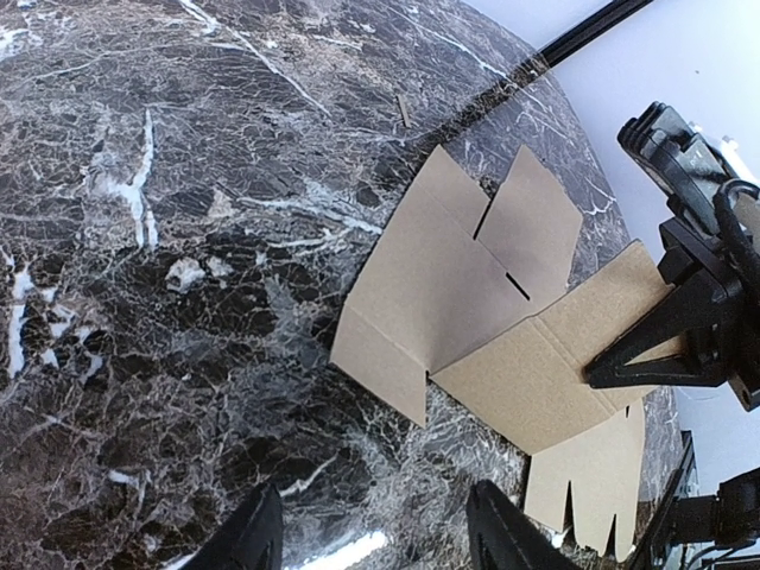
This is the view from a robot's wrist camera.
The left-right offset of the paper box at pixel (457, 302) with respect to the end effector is 2 in to the right.
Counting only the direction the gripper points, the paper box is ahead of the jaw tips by 6 in.
